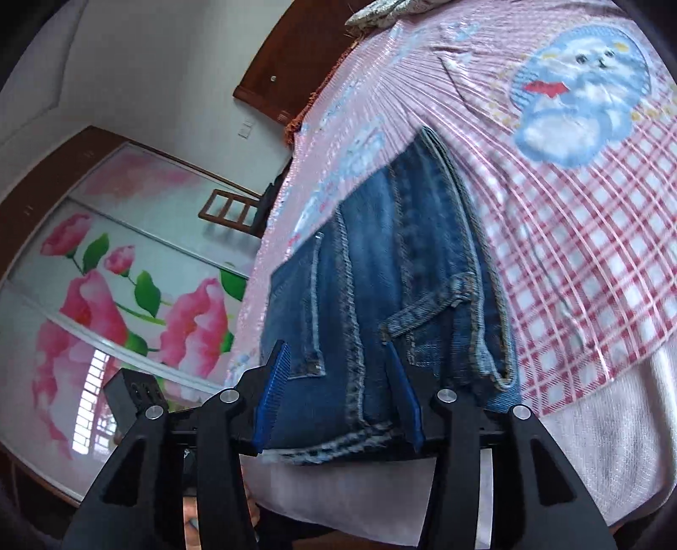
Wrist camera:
I'd like the distance from the camera to the surface at (440, 126). Give it in cm. 20.3 cm
depth of the surface at (239, 122)
Give it in cm. 174.9 cm
Nearer to camera: the surface at (375, 304), or the surface at (264, 491)? the surface at (375, 304)
Say the depth of the surface at (227, 468). Give it in cm. 4.8 cm
